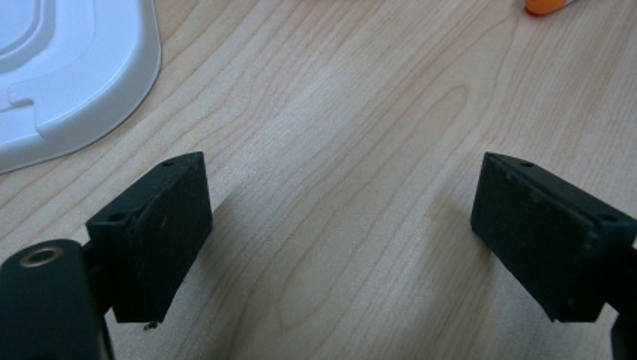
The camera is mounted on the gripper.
Prompt: Determine whether the spot at pixel (x=84, y=143) or the spot at pixel (x=332, y=338) is closer to the camera.
Response: The spot at pixel (x=332, y=338)

Prompt: Determine whether the spot at pixel (x=326, y=278) or the spot at pixel (x=431, y=113) is closer to the camera.
Response: The spot at pixel (x=326, y=278)

Prompt: Give me the range from the camera to the spot at pixel (x=21, y=152). (Unit: inches)
Response: 4.0 inches

Prompt: how far between the spot at pixel (x=332, y=338) and the spot at pixel (x=473, y=168)
(Unit: inches)
Response: 2.7 inches

